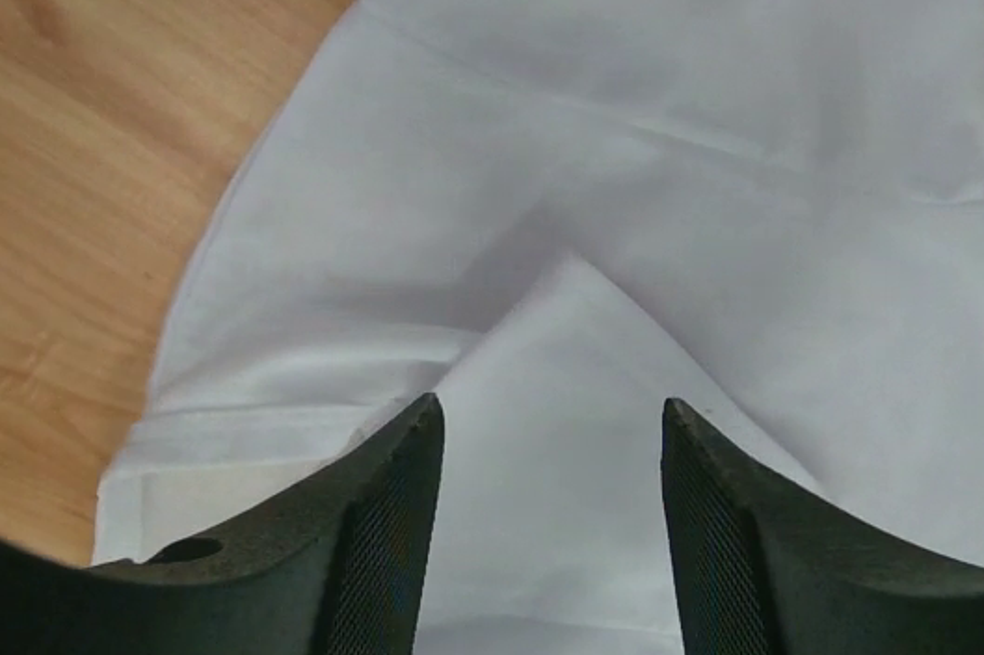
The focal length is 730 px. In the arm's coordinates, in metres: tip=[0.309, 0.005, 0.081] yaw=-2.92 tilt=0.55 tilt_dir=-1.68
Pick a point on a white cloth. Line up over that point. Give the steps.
White cloth: pixel (644, 138)
Where the gripper would land: (506, 313)
Error right in the picture ~ 0.038 m
Error up in the picture ~ 0.050 m
Picture right, in the arm's axes = (cos(yaw), sin(yaw)) = (cos(-2.92), sin(-2.92)) = (-0.976, -0.220)
Picture up, in the arm's axes = (-sin(yaw), cos(yaw)) = (0.220, -0.976)
Move = error right * picture right + error up * picture up = 0.038 * (-0.976, -0.220) + 0.050 * (0.220, -0.976) = (-0.026, -0.057) m
Goal = tip + move = (0.309, 0.005) + (-0.026, -0.057) = (0.283, -0.052) m
Distance to move = sqrt((-0.026)**2 + (-0.057)**2) = 0.063 m
Lined up before moving (within 0.02 m)? 0.063 >= 0.02, so no
